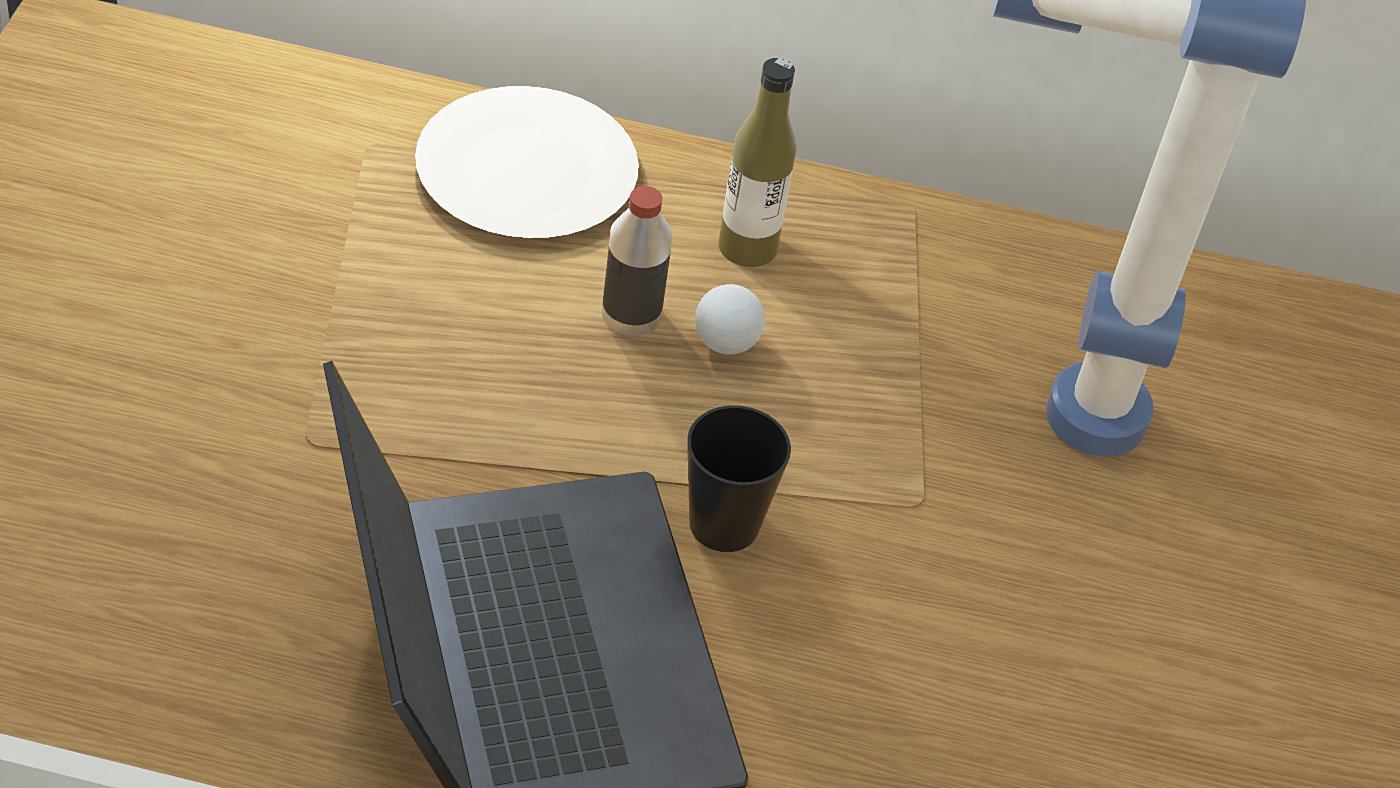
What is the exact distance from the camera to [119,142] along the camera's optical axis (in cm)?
229.0

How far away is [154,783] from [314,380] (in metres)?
0.565

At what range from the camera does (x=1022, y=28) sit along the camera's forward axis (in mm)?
2485

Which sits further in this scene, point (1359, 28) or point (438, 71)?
point (438, 71)

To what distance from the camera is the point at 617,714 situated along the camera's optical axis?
1883 mm

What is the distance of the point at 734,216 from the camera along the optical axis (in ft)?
7.307

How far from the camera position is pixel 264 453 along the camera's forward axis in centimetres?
204.4

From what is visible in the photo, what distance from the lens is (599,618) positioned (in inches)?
76.62

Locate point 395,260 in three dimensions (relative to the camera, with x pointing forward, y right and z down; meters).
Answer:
(2.220, -0.296, -0.130)

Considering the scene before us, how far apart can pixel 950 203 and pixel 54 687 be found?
40.59 inches

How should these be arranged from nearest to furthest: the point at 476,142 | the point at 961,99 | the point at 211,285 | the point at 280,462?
the point at 280,462, the point at 211,285, the point at 476,142, the point at 961,99

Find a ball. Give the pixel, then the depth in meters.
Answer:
(729, 319), 2.136 meters

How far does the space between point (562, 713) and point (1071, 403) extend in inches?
23.29

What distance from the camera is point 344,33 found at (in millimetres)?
2694

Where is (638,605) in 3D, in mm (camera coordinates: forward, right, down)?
(1960, -53, 182)

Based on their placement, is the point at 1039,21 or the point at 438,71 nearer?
the point at 1039,21

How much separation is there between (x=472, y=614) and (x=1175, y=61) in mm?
1045

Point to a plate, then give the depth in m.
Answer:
[526,162], 2.327 m

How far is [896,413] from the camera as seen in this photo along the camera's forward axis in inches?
84.94
